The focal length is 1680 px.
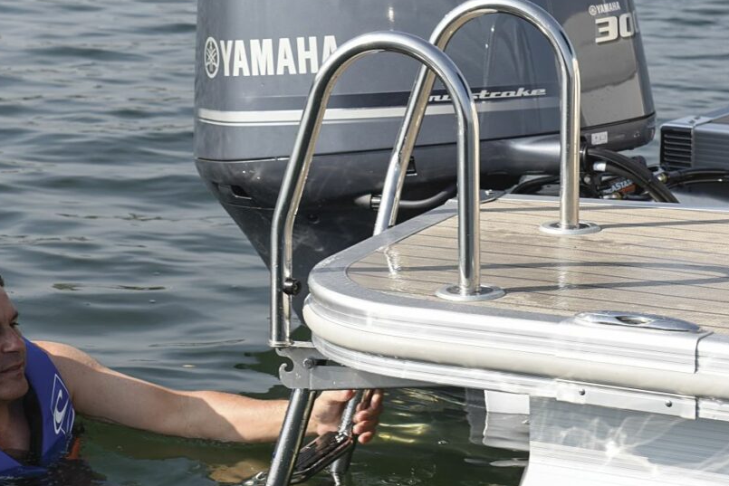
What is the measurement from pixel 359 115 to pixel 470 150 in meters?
1.24

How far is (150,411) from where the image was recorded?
4.15m

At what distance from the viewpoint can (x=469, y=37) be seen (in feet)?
13.4

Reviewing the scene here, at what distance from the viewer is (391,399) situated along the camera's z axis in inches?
181

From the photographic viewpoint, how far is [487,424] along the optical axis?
310 centimetres

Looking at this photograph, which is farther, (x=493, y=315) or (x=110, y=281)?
(x=110, y=281)

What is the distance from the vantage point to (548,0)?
13.6 ft

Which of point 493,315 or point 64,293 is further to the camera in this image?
point 64,293

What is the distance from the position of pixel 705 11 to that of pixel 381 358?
7.75 m

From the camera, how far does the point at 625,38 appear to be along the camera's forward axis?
4370 mm

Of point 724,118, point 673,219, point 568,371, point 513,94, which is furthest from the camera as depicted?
point 724,118

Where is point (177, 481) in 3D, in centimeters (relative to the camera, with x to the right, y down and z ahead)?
(-47, 59, 417)

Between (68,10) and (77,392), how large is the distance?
18.8ft

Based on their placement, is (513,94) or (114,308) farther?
(114,308)

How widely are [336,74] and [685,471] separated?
0.94 metres

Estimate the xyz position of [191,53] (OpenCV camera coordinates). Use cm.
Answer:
(-91, -100, 885)

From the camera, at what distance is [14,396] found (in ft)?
12.5

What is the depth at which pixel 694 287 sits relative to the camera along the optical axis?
9.81ft

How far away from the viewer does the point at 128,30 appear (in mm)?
9201

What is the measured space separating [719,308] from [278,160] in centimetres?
159

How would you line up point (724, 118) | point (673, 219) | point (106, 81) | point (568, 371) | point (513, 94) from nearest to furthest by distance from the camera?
point (568, 371)
point (673, 219)
point (513, 94)
point (724, 118)
point (106, 81)

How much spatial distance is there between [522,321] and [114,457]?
181 cm

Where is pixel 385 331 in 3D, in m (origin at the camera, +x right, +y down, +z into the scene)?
(0.04, 0.15, 2.84)
